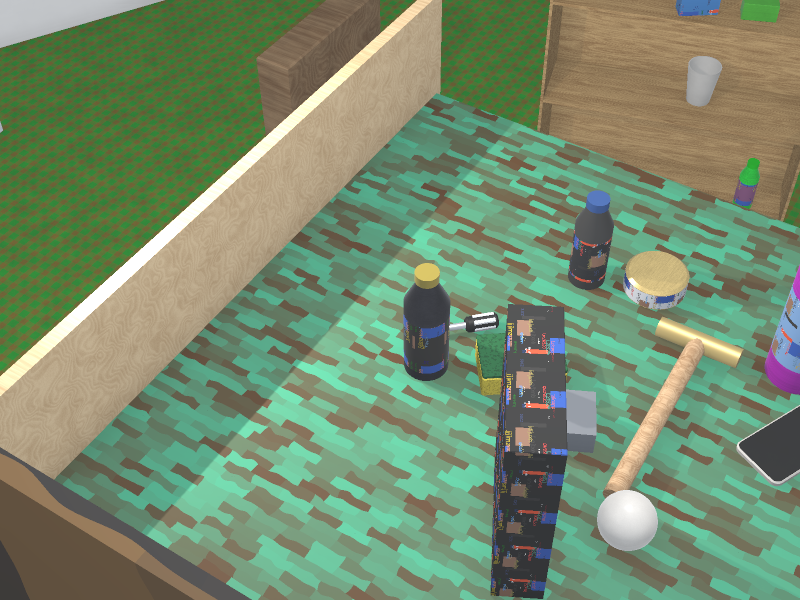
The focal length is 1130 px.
Let me check the distance from the bottle at (591, 243) to pixel (785, 378). A rough figure will do.
Answer: About 0.3 metres.
what depth is the can at (656, 280) at
A rough figure will do.
Answer: About 1.5 metres.
which one is more distant the bottle at (591, 243) or the ball at (627, 520)
Answer: The bottle.
